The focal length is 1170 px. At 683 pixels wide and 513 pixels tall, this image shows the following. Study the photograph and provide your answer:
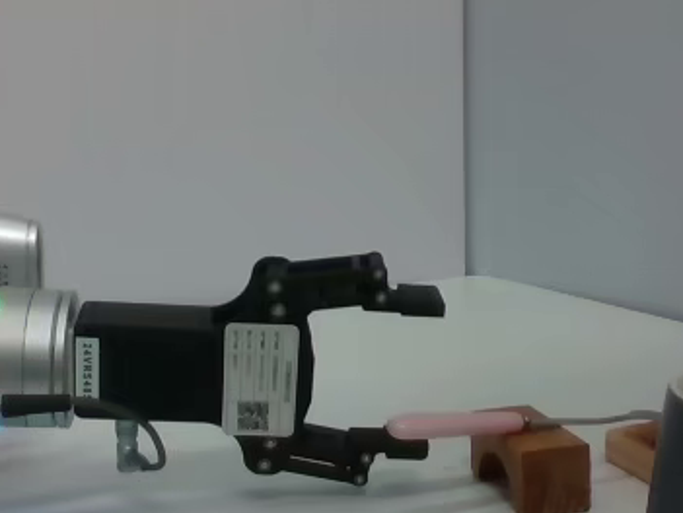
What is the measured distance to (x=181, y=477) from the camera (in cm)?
54.1

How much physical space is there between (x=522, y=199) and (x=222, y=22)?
10.67 inches

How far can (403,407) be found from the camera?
643mm

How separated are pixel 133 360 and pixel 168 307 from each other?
0.087ft

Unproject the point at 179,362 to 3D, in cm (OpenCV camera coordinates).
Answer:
(-6.4, 4.2, 46.7)

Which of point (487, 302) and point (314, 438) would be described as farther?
point (487, 302)

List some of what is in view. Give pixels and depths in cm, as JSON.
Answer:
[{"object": "pink handle", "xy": [460, 420], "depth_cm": 48.0}]

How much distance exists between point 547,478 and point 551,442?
0.015 metres

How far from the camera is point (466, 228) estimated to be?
1005 millimetres

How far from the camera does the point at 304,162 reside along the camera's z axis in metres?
0.936

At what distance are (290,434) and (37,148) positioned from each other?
448mm

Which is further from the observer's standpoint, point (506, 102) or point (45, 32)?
point (506, 102)

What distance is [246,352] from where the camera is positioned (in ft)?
1.534

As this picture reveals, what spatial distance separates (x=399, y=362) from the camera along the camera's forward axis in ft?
2.430

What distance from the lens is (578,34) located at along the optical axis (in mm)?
860

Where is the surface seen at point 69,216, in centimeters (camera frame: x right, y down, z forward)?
(-20.0, -2.9, 86.9)

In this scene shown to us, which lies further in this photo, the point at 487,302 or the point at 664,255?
the point at 487,302

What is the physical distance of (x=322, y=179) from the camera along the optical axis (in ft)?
3.100
